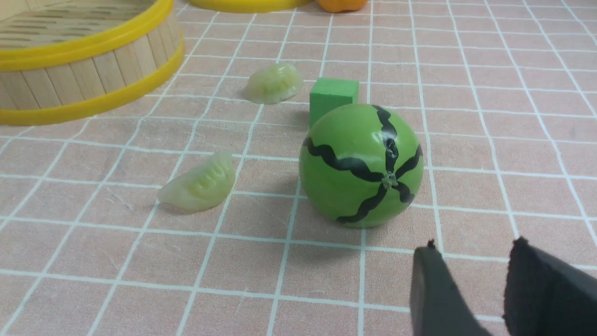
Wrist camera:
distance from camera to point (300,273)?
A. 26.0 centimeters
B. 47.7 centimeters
A

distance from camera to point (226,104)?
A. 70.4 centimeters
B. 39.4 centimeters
B

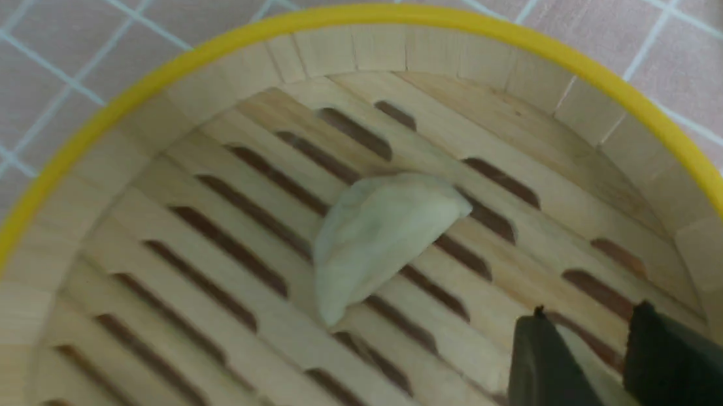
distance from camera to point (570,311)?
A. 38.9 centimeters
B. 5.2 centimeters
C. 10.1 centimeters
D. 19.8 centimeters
D

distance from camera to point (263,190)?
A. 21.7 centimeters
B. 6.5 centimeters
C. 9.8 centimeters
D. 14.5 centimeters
A

